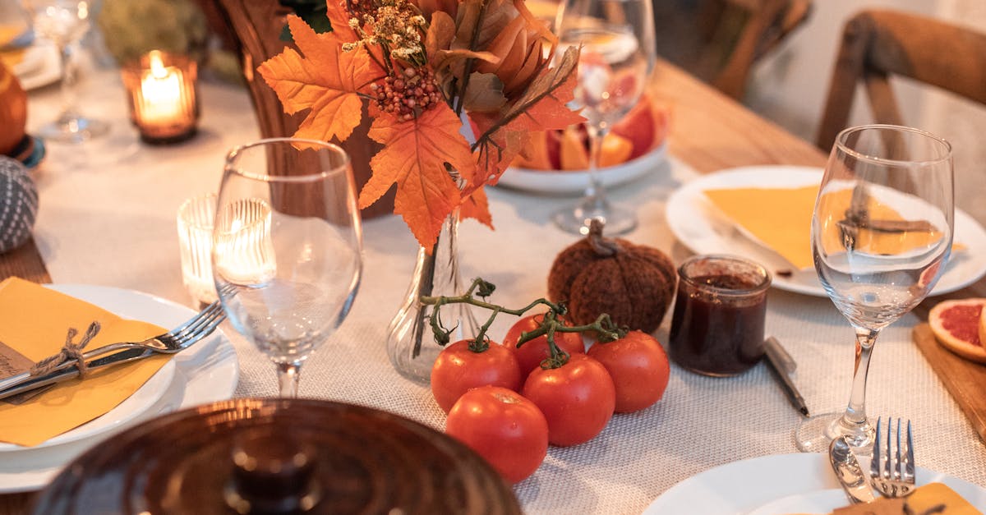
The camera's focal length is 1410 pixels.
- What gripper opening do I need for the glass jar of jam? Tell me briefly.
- I'd put it at 0.059 m.
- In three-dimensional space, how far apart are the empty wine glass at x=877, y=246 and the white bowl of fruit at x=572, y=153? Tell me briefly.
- ~0.414 m
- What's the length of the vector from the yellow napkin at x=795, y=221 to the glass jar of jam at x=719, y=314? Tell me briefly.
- Best guess: 0.203 m.
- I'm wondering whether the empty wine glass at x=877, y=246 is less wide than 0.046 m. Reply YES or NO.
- NO
